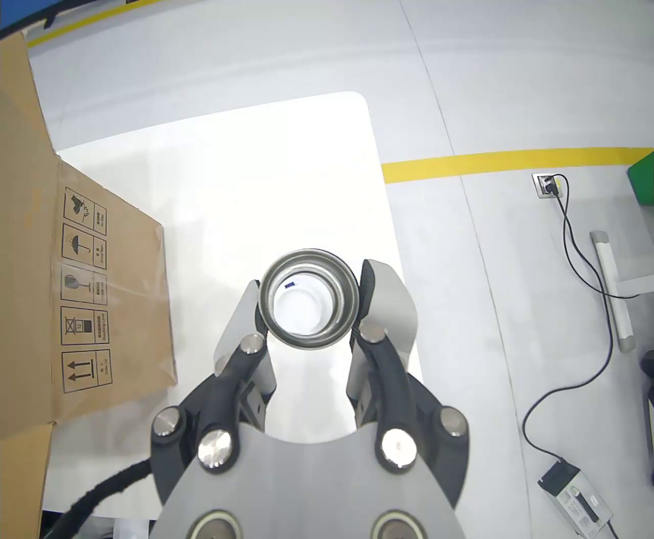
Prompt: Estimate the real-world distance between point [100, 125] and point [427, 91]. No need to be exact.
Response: about 170 cm

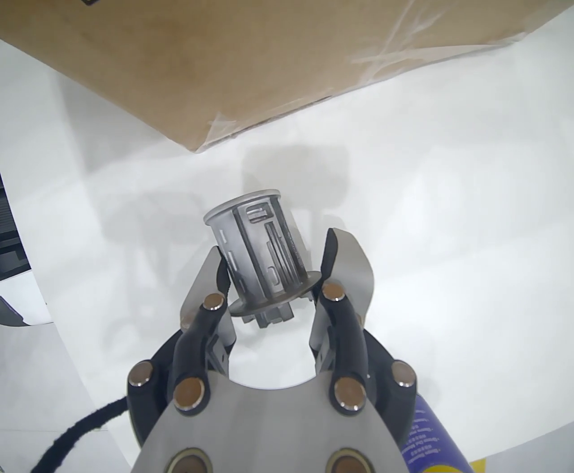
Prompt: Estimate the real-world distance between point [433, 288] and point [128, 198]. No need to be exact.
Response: about 23 cm

